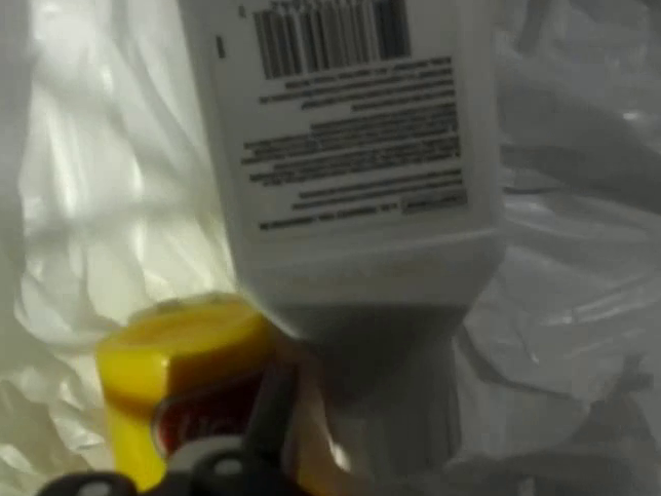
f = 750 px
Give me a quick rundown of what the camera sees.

An upside-down white bottle with a barcode and printed text sits next to a yellow container with a dark red label. Both are against crinkled, pale plastic that looks like a bag. Part of a dark gripper shows at the bottom edge, and the image is dim and a bit blurry.

Is distance camera to the white labelled bottle at pixel [347, 122] smaller than 0.3m? Return a boolean.

true

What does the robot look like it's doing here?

It looks like it's reaching to pick an item out of, or place one into, a plastic bag.

Is the camera closer to the point at [205, 20] than to the point at [386, 365]? Return a boolean.

true

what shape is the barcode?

Roughly rectangular

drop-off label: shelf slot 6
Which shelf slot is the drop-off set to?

The drop-off is set to shelf slot 6.

